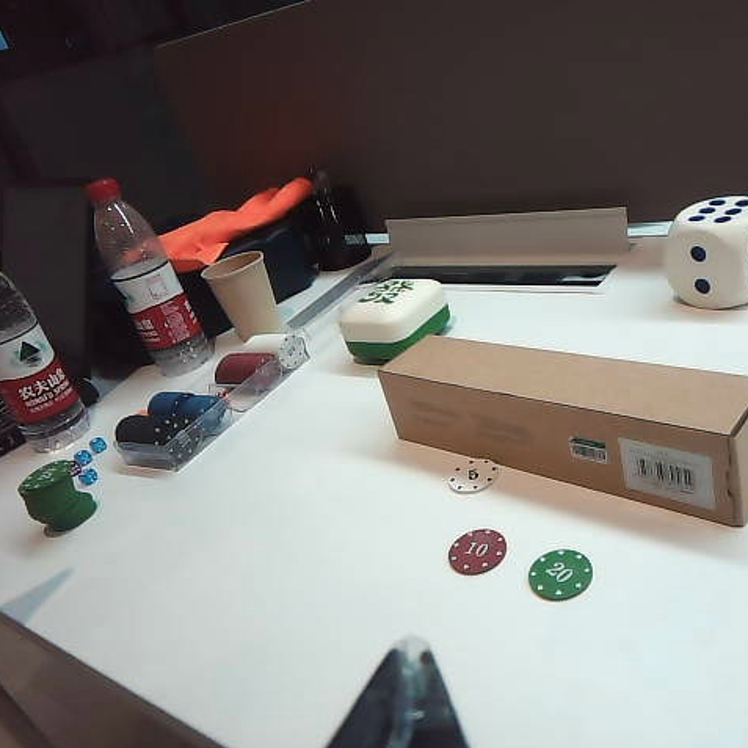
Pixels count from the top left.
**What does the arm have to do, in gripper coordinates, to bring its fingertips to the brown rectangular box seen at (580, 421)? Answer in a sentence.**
The fingertips will meet the brown rectangular box seen at (580, 421) after a gripper-frame move of 70 millimetres to the right, 186 millimetres down and 317 millimetres forward.

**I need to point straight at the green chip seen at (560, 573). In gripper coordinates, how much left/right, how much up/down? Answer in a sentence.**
Aligning the claw with the green chip seen at (560, 573) in the gripper's frame takes 54 millimetres to the right and 244 millimetres down.

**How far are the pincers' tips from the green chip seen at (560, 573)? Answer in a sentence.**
I estimate 347 millimetres.

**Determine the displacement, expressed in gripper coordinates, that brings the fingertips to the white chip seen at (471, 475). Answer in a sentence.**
The hand-frame displacement from the fingertips to the white chip seen at (471, 475) is 2 millimetres to the left, 262 millimetres down and 352 millimetres forward.

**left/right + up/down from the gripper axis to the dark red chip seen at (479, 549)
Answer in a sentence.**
In the end effector's frame, pointing the fingers straight at the dark red chip seen at (479, 549) calls for a shift of 5 millimetres to the right and 258 millimetres down.

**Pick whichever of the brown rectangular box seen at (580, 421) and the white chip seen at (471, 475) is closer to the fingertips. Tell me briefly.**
The brown rectangular box.

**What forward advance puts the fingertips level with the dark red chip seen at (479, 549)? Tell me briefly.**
273 millimetres or so.

